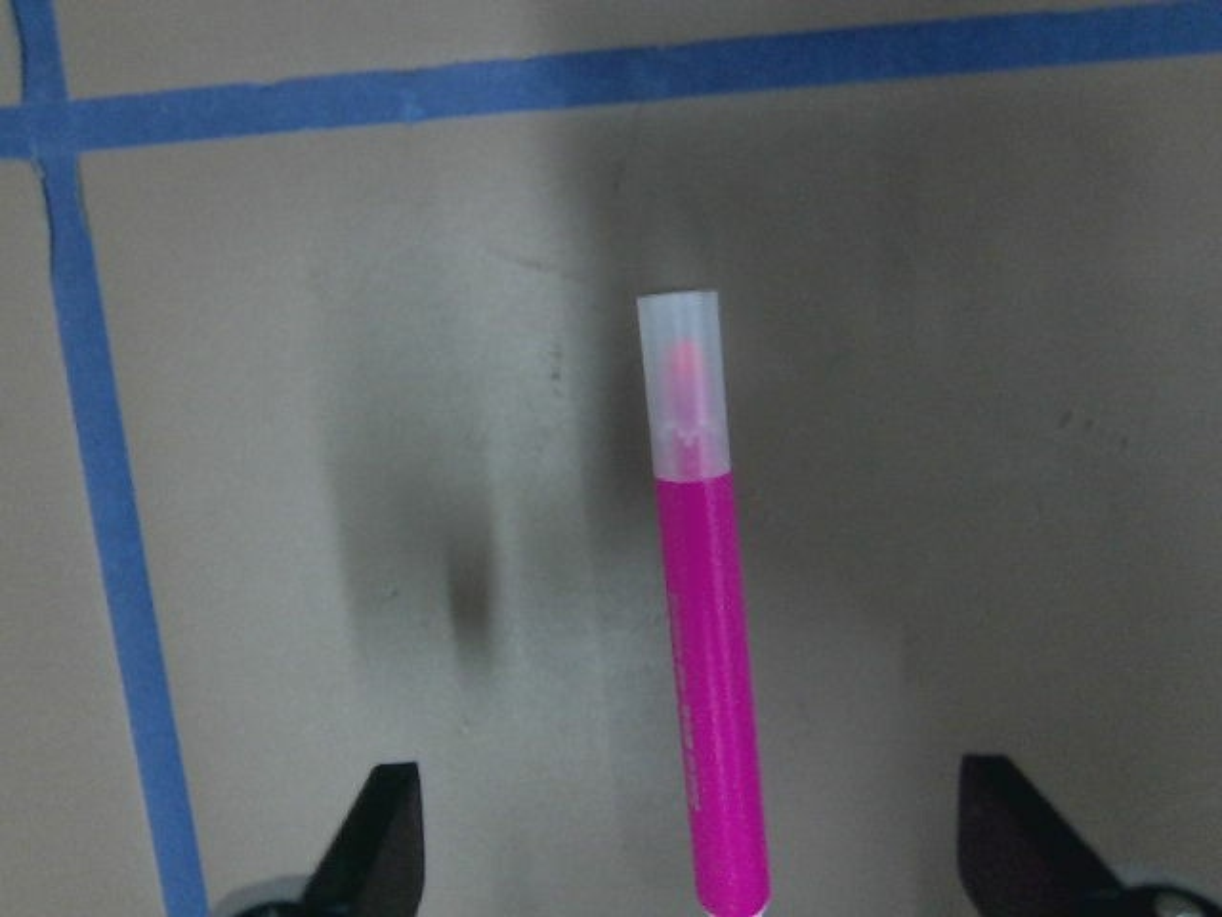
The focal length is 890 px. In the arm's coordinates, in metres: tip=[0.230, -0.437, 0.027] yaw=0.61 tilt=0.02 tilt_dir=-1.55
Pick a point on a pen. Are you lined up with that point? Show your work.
Pen: pixel (680, 335)
Spot straight below the gripper: (678, 727)
Gap right in the picture ≈ 0.002 m
Gap up in the picture ≈ 0.079 m
Picture right, in the arm's axes = (cos(yaw), sin(yaw)) = (cos(0.61), sin(0.61)) = (0.820, 0.573)
Picture up, in the arm's axes = (-sin(yaw), cos(yaw)) = (-0.573, 0.820)
Move = gap right × picture right + gap up × picture up = 0.002 × (0.820, 0.573) + 0.079 × (-0.573, 0.820) = (-0.044, 0.066) m
Target = tip + move = (0.230, -0.437) + (-0.044, 0.066) = (0.186, -0.371) m
Length of the move = √((-0.044)² + 0.066²) = 0.079 m
Lined up (within 0.02 m)? 0.079 ≥ 0.02, so no
